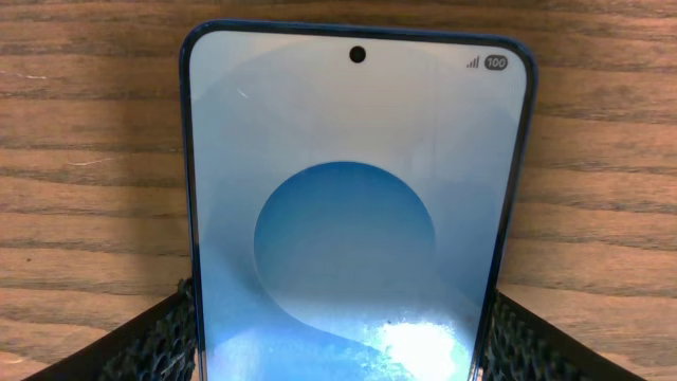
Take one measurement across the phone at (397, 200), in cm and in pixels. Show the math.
True size ≈ 7.4 cm
Edges: (188, 200), (512, 200)
Apparent size = 512 - 188 = 324 px
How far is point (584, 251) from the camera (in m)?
0.09
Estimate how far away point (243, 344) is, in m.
0.09
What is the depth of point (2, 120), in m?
0.08
